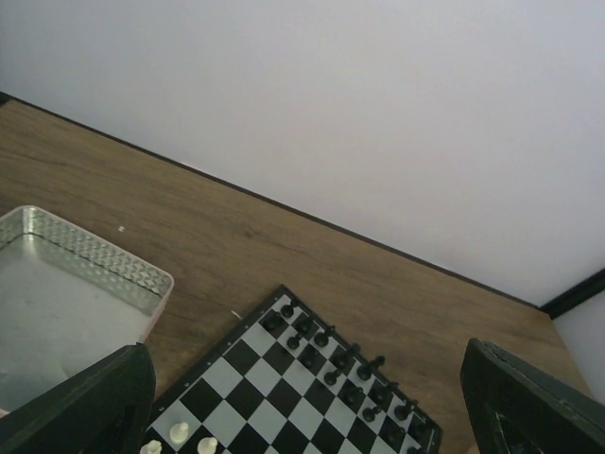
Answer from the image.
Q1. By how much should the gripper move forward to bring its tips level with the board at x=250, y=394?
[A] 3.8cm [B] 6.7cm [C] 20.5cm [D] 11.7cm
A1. C

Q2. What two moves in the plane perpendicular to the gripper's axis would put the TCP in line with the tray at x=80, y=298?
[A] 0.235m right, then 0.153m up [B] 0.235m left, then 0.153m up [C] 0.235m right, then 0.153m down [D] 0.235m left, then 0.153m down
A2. D

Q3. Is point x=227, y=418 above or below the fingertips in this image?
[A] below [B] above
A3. A

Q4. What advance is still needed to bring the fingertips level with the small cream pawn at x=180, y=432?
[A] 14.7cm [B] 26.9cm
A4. A

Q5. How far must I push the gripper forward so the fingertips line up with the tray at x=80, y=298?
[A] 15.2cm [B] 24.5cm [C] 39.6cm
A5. B

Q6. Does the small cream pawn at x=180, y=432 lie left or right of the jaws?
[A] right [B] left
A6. B

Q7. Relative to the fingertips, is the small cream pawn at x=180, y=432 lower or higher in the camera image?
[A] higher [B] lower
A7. B

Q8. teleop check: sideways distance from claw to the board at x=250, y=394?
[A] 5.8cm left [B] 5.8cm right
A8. A

